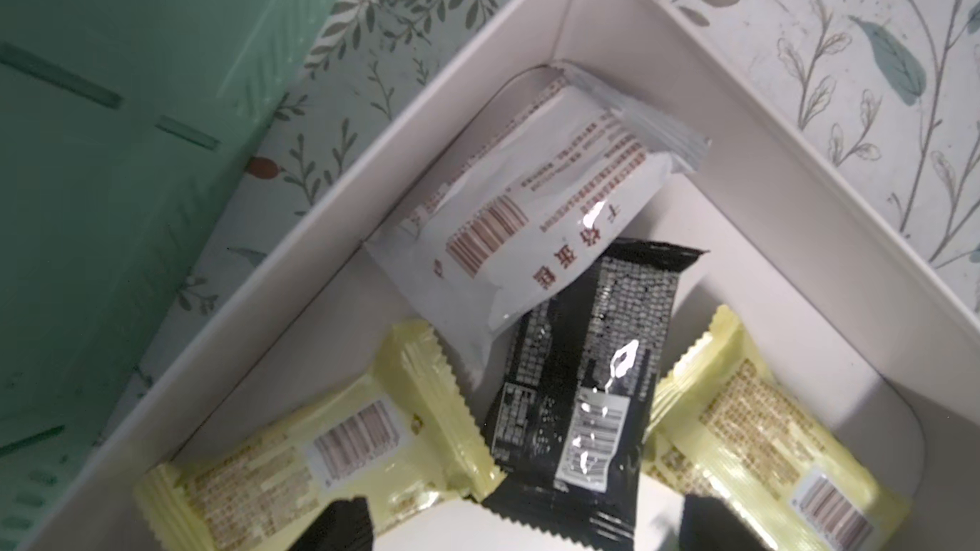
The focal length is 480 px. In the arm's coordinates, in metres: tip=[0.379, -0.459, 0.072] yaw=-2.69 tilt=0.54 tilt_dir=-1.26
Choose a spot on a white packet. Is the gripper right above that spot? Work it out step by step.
White packet: pixel (523, 215)
Going straight down, the gripper lands at: (506, 452)
Gap right in the image ≈ 0.005 m
Gap up in the image ≈ 0.062 m
Image right, in the arm's axes = (cos(yaw), sin(yaw)) = (cos(-2.69), sin(-2.69)) = (-0.900, -0.436)
Image up, in the arm's axes = (-sin(yaw), cos(yaw)) = (0.436, -0.900)
Move = gap right × image right + gap up × image up = 0.005 × (-0.900, -0.436) + 0.062 × (0.436, -0.900) = (0.023, -0.058) m
Goal = tip + move = (0.379, -0.459) + (0.023, -0.058) = (0.402, -0.517) m
Length of the move = √(0.023² + (-0.058)²) = 0.062 m
Lined up (within 0.02 m)? 0.062 ≥ 0.02, so no
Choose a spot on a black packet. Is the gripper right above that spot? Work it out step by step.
Black packet: pixel (582, 402)
Going straight down, the gripper lands at: (506, 452)
Gap right in the image ≈ 0.022 m
Gap up in the image ≈ 0.013 m
Image right, in the arm's axes = (cos(yaw), sin(yaw)) = (cos(-2.69), sin(-2.69)) = (-0.900, -0.436)
Image up, in the arm's axes = (-sin(yaw), cos(yaw)) = (0.436, -0.900)
Move = gap right × image right + gap up × image up = 0.022 × (-0.900, -0.436) + 0.013 × (0.436, -0.900) = (-0.014, -0.021) m
Goal = tip + move = (0.379, -0.459) + (-0.014, -0.021) = (0.365, -0.480) m
Length of the move = √((-0.014)² + (-0.021)²) = 0.025 m
Lined up (within 0.02 m)? 0.025 ≥ 0.02, so no
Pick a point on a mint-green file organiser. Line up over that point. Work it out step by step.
Mint-green file organiser: pixel (58, 156)
Going straight down, the gripper lands at: (506, 452)
Gap right in the image ≈ -0.083 m
Gap up in the image ≈ 0.066 m
Image right, in the arm's axes = (cos(yaw), sin(yaw)) = (cos(-2.69), sin(-2.69)) = (-0.900, -0.436)
Image up, in the arm's axes = (-sin(yaw), cos(yaw)) = (0.436, -0.900)
Move = gap right × image right + gap up × image up = -0.083 × (-0.900, -0.436) + 0.066 × (0.436, -0.900) = (0.103, -0.023) m
Goal = tip + move = (0.379, -0.459) + (0.103, -0.023) = (0.482, -0.482) m
Length of the move = √(0.103² + (-0.023)²) = 0.106 m
Lined up to begin with (within 0.02 m)? 0.106 ≥ 0.02, so no
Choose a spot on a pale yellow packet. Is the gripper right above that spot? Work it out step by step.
Pale yellow packet: pixel (309, 469)
Going straight down, the gripper lands at: (506, 452)
Gap right in the image ≈ -0.055 m
Gap up in the image ≈ -0.004 m
Image right, in the arm's axes = (cos(yaw), sin(yaw)) = (cos(-2.69), sin(-2.69)) = (-0.900, -0.436)
Image up, in the arm's axes = (-sin(yaw), cos(yaw)) = (0.436, -0.900)
Move = gap right × image right + gap up × image up = -0.055 × (-0.900, -0.436) + (-0.004) × (0.436, -0.900) = (0.048, 0.028) m
Goal = tip + move = (0.379, -0.459) + (0.048, 0.028) = (0.427, -0.431) m
Length of the move = √(0.048² + 0.028²) = 0.056 m
Lined up (within 0.02 m)? 0.056 ≥ 0.02, so no
